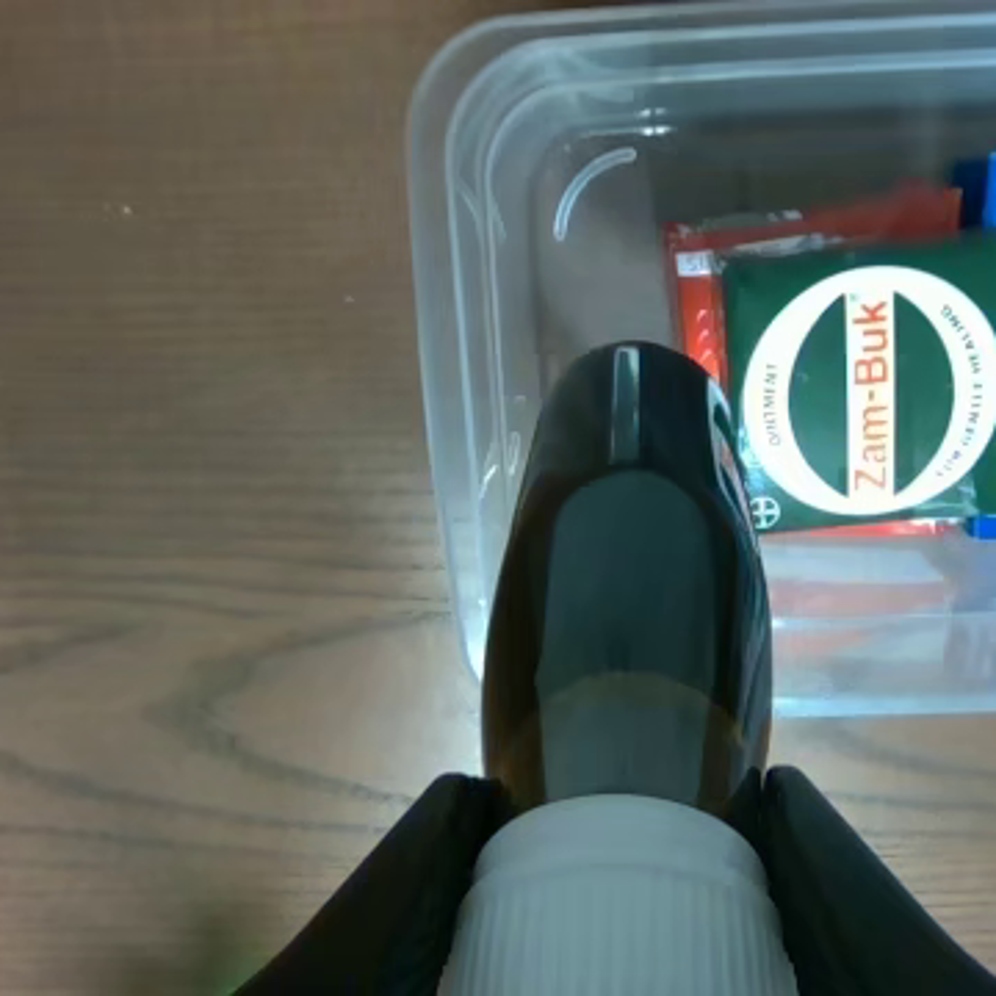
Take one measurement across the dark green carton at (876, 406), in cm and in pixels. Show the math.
Actual span ≈ 5.8 cm
Opposite edges: (864, 250), (885, 518)
Apparent span = √((885 − 864)² + (518 − 250)²) = 269 px
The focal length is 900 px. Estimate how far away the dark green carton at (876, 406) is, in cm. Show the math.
Distance from the camera = focal length × actual span / apparent span = 900 × 5.8 / 269 = 19.4 cm
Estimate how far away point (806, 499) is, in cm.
19.9
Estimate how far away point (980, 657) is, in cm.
28.4
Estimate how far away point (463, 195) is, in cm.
15.4
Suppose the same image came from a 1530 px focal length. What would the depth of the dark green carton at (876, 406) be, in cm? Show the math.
Distance from the camera = focal length × actual span / apparent span = 1530 × 5.8 / 269 = 33.0 cm
